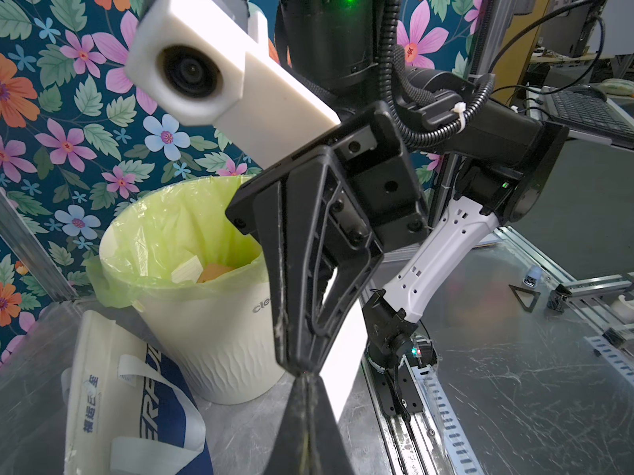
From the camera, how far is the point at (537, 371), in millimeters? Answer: approximately 520 mm
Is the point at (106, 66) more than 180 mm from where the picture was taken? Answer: yes
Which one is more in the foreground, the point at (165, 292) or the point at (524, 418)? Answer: the point at (165, 292)
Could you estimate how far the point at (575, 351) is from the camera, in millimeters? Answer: approximately 553 mm
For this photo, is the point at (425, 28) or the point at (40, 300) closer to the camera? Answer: the point at (425, 28)
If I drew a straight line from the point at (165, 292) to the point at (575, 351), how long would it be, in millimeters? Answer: approximately 762 mm
